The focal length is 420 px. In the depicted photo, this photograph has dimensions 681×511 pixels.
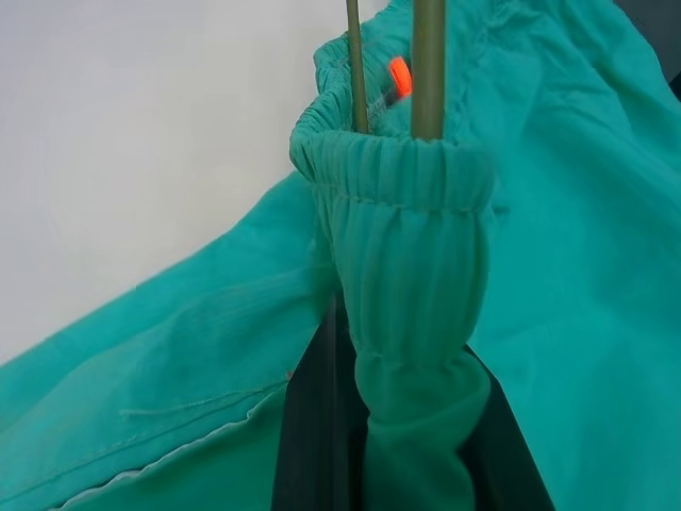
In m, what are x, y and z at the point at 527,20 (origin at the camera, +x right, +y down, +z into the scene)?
(0.076, -0.097, 0.170)

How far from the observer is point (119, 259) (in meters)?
0.211

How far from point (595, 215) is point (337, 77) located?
112 mm

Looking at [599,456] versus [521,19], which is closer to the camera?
[599,456]

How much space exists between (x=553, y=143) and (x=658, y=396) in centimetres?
9.6

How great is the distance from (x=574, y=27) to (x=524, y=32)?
0.022 m

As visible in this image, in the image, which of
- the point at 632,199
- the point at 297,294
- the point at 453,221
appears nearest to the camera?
the point at 453,221

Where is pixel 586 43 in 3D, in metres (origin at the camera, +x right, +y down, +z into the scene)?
(0.101, -0.089, 0.172)

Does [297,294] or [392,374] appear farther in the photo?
[297,294]

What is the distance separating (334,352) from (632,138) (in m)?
0.162

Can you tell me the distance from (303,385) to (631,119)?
178mm

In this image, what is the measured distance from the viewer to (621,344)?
13.7 centimetres

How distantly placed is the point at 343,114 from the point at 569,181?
0.108 meters

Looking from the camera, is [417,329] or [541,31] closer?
[417,329]

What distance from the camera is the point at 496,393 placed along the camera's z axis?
0.198ft

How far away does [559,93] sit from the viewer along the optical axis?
0.168m

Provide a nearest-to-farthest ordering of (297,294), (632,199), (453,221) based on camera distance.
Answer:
(453,221), (297,294), (632,199)

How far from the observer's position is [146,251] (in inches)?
8.24

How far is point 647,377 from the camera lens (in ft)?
0.430

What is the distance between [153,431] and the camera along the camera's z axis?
9.4 cm

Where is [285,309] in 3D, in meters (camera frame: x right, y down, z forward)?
(-0.013, 0.012, 0.100)

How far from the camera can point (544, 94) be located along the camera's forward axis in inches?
6.59

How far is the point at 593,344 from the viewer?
0.450 feet
